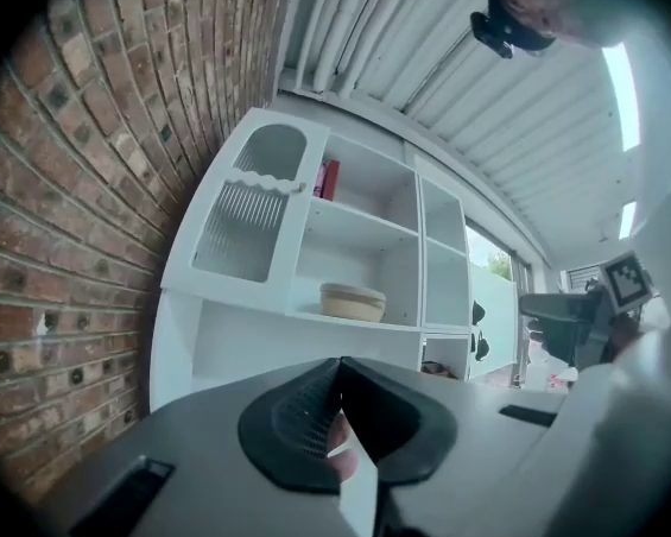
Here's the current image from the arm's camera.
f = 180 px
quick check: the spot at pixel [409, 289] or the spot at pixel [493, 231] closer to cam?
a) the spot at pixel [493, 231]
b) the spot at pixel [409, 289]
b)
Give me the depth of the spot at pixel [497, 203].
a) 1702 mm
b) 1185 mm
a)
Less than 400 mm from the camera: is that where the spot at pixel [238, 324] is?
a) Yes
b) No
b)
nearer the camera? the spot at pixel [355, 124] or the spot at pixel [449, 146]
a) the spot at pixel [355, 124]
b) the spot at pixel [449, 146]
a)
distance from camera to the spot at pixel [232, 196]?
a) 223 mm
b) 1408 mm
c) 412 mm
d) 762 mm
c)
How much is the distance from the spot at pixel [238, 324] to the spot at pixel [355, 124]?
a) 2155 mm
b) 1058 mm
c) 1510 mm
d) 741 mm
c)
